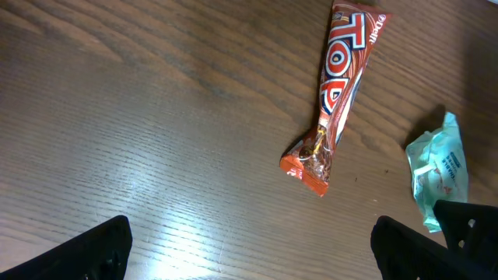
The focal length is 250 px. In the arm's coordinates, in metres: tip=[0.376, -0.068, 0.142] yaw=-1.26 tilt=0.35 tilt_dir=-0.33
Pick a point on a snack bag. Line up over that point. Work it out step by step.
Snack bag: at (359, 22)
Going straight down, the gripper lands at: (215, 148)
Error right in the picture ≈ 0.120 m
Error up in the picture ≈ 0.113 m
Picture right, in the arm's axes = (cos(yaw), sin(yaw)) = (cos(-1.26), sin(-1.26)) = (0.306, -0.952)
Picture up, in the arm's axes = (-sin(yaw), cos(yaw)) = (0.952, 0.306)
Move = error right × picture right + error up × picture up = 0.120 × (0.306, -0.952) + 0.113 × (0.952, 0.306) = (0.144, -0.080) m
Goal = tip + move = (0.376, -0.068) + (0.144, -0.080) = (0.520, -0.148) m
Distance to move = √(0.144² + (-0.080)²) = 0.165 m
Lined up before moving (within 0.02 m)? 0.165 ≥ 0.02, so no
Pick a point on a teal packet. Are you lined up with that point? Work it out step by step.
Teal packet: at (434, 152)
Going straight down, the gripper lands at: (215, 148)
Error right in the picture ≈ 0.223 m
Error up in the picture ≈ -0.005 m
Picture right, in the arm's axes = (cos(yaw), sin(yaw)) = (cos(-1.26), sin(-1.26)) = (0.306, -0.952)
Picture up, in the arm's axes = (-sin(yaw), cos(yaw)) = (0.952, 0.306)
Move = error right × picture right + error up × picture up = 0.223 × (0.306, -0.952) + (-0.005) × (0.952, 0.306) = (0.063, -0.214) m
Goal = tip + move = (0.376, -0.068) + (0.063, -0.214) = (0.439, -0.282) m
Distance to move = √(0.063² + (-0.214)²) = 0.223 m
Lined up (within 0.02 m)? 0.223 ≥ 0.02, so no
